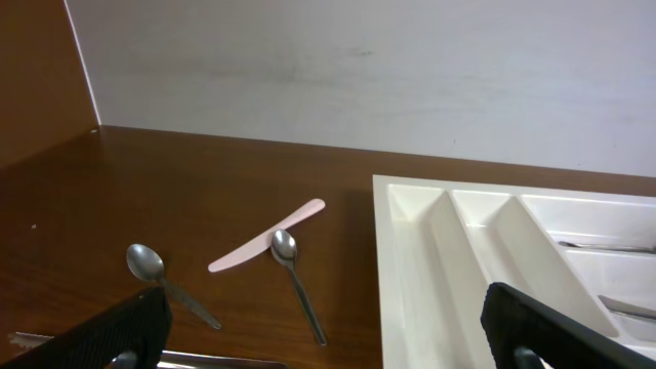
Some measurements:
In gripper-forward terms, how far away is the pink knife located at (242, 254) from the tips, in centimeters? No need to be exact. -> 22 centimeters
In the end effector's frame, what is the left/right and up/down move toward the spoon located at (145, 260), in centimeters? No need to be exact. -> 18 centimeters to the left, then 13 centimeters down
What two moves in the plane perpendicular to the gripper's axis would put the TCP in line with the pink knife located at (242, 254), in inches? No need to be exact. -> 4 inches to the left, then 6 inches down
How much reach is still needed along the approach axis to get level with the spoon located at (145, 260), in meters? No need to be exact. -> 0.18 meters
